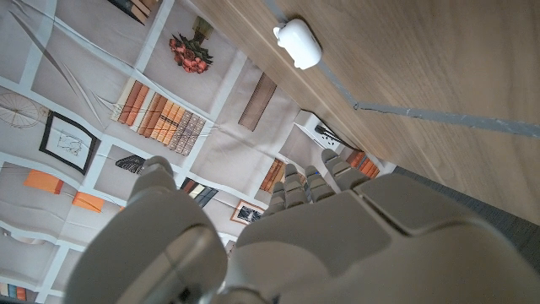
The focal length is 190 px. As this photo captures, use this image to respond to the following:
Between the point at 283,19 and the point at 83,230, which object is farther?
the point at 83,230

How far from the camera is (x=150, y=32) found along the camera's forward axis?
414 mm

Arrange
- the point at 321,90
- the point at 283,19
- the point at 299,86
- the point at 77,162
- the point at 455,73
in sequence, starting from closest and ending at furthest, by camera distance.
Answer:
the point at 455,73 < the point at 283,19 < the point at 321,90 < the point at 299,86 < the point at 77,162

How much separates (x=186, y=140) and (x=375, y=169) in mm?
651

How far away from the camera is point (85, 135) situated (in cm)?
43.8

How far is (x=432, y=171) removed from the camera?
328 millimetres

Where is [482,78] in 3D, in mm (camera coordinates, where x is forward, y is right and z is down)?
(136, 156, -52)

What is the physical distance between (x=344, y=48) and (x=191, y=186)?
477mm

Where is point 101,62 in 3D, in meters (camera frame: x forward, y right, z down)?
(0.404, -0.353, -0.187)

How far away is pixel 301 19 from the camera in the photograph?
0.706 ft

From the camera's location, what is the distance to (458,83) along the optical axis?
152 mm

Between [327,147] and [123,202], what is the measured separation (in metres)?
0.584

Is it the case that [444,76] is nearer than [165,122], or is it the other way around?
[444,76]

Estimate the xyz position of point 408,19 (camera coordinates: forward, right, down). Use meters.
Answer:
(0.136, 0.103, -0.091)

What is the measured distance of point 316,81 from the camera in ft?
1.084

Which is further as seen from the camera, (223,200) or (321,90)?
(223,200)

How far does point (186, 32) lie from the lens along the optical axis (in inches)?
17.06

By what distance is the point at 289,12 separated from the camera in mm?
217

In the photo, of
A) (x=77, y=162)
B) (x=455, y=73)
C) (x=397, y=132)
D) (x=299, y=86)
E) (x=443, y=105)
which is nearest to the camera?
(x=455, y=73)

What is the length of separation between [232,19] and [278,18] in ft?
0.484

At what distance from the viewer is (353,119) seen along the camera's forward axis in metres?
0.364

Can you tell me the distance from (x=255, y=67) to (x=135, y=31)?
0.891 ft

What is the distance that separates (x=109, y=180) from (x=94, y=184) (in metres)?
0.034
